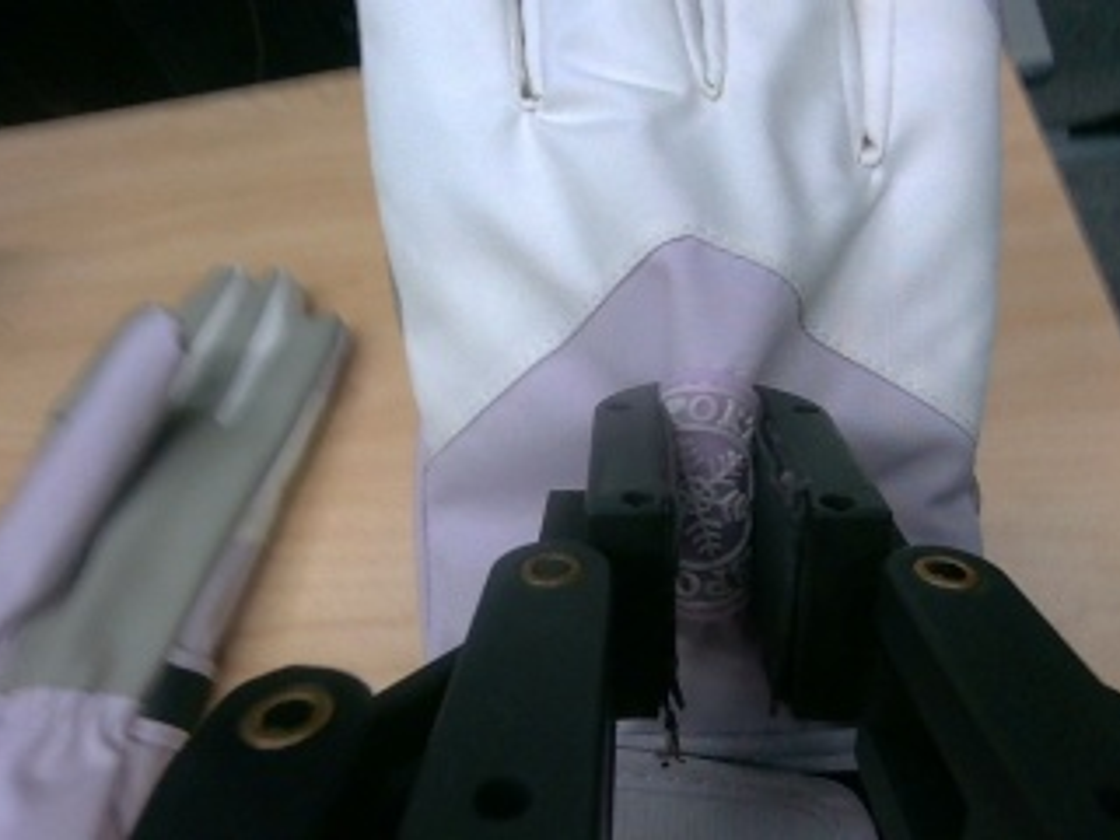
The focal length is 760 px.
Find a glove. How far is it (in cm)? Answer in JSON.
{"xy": [50, 673], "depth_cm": 21.4}
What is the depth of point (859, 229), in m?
0.12
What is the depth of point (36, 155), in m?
0.48
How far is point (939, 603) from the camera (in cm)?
6.7
